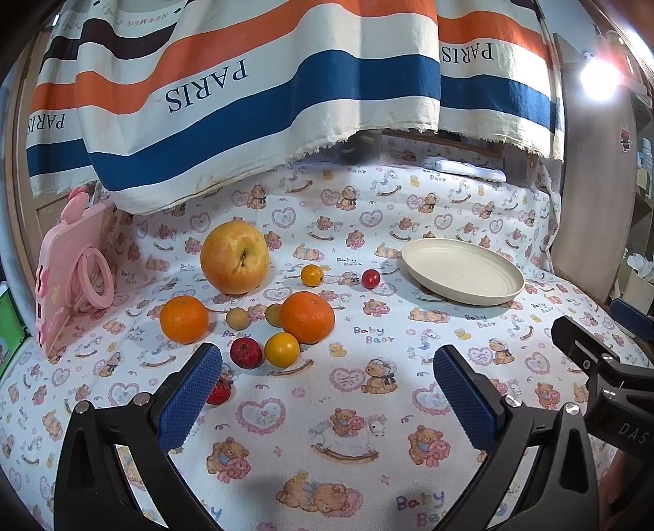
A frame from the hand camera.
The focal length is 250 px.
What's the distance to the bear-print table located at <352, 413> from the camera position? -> about 0.160 meters
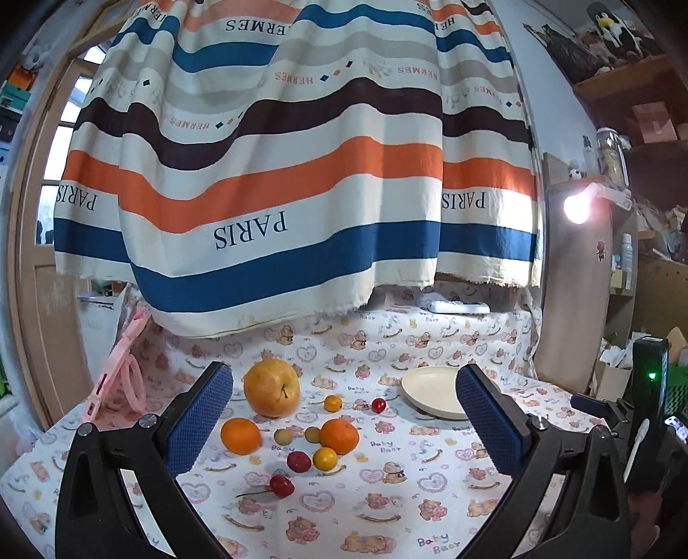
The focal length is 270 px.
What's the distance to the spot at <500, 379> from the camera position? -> about 0.539 meters
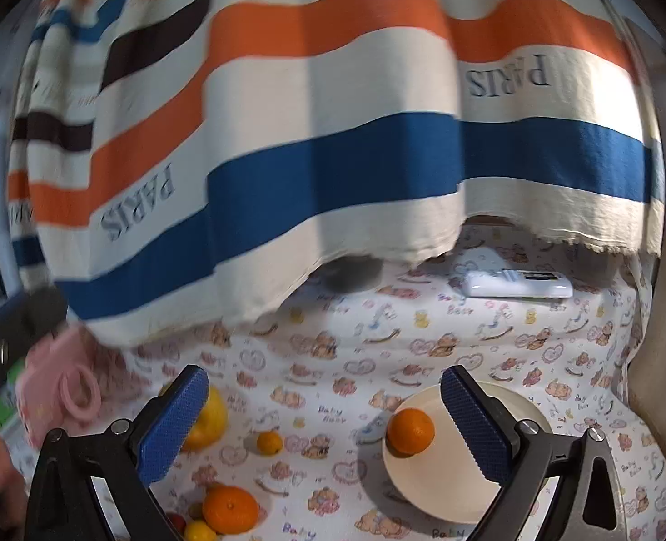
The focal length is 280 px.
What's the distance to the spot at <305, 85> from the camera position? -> about 0.194 meters
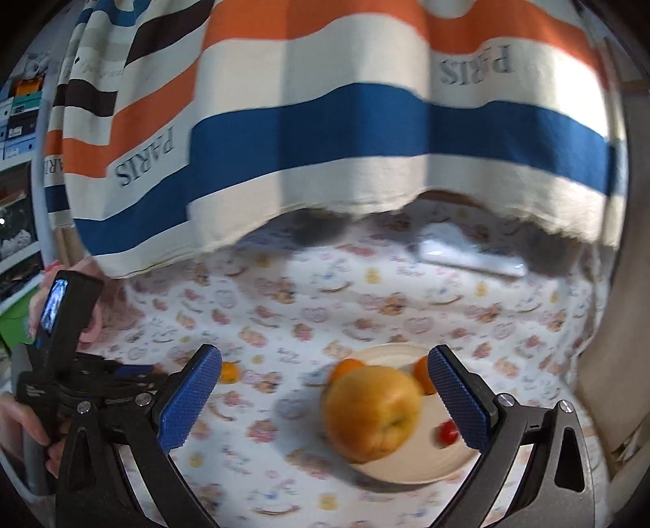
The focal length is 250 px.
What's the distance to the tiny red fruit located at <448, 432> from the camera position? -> about 0.190 meters
